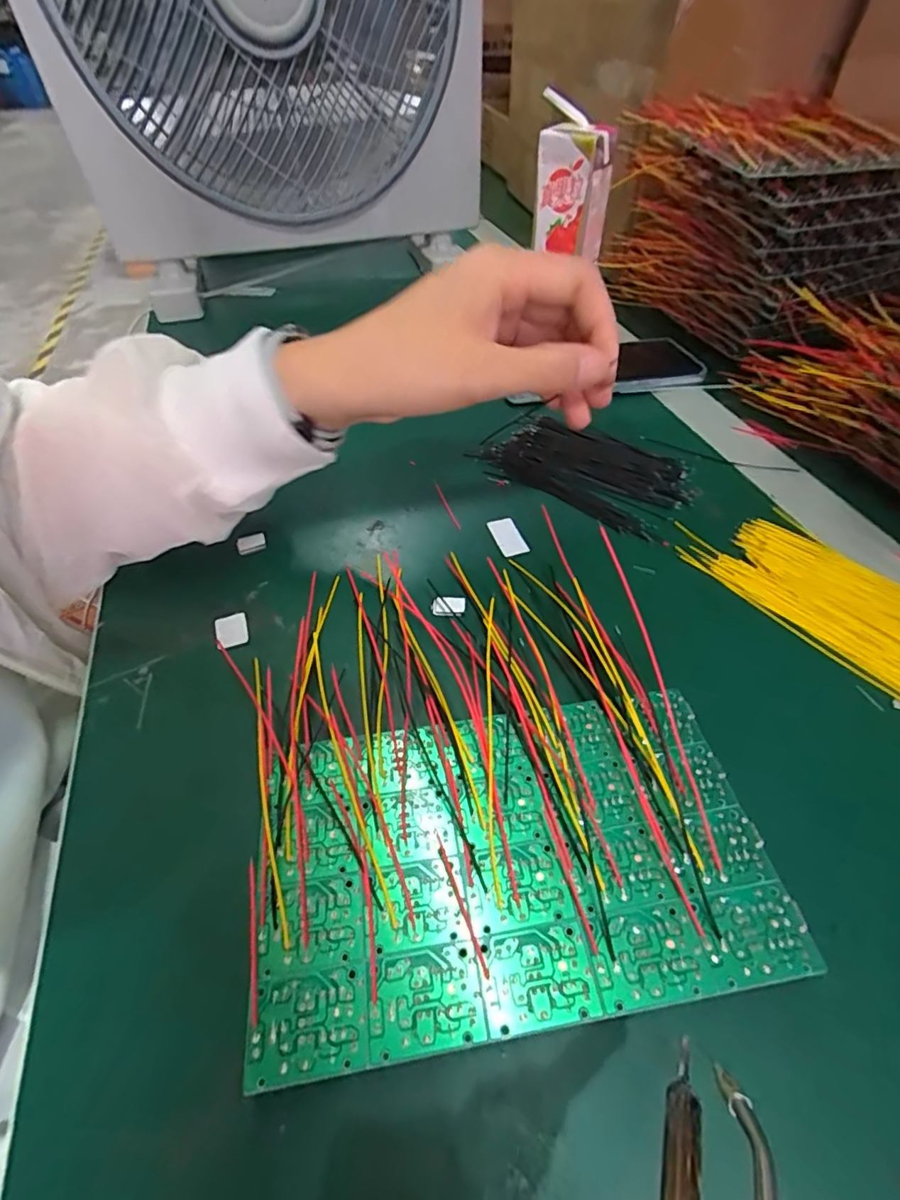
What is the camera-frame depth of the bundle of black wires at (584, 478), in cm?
34.4
